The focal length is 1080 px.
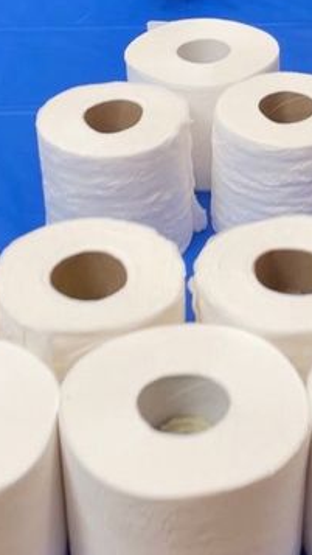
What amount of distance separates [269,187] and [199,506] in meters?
0.33

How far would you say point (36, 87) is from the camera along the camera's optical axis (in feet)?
3.61

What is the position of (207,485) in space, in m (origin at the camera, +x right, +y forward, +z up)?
(0.03, 0.54, -0.10)

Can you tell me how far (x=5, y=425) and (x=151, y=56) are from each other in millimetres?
453

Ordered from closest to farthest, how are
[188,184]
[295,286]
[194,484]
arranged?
[194,484], [295,286], [188,184]

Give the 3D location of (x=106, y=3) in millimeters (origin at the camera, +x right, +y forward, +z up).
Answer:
(-59, 1245, 318)

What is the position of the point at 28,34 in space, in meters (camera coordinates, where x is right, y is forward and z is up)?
(-0.14, 1.19, 0.27)

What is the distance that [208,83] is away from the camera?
901 millimetres

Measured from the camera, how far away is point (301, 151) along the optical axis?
788mm

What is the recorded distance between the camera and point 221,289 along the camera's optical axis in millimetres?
655

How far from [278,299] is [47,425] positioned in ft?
0.52

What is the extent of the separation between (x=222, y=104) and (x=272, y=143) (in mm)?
67

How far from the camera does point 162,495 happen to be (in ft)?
1.77

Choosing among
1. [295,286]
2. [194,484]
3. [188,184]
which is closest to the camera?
[194,484]

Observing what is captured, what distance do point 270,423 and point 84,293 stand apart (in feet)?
0.63

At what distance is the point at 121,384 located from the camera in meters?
0.59

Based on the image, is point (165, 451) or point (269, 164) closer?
point (165, 451)

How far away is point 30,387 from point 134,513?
0.09m

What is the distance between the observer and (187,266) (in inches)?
34.0

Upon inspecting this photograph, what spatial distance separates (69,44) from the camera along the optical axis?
3.83 feet

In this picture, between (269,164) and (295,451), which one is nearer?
(295,451)

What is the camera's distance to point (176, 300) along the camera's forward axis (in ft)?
2.16

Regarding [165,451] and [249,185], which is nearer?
[165,451]
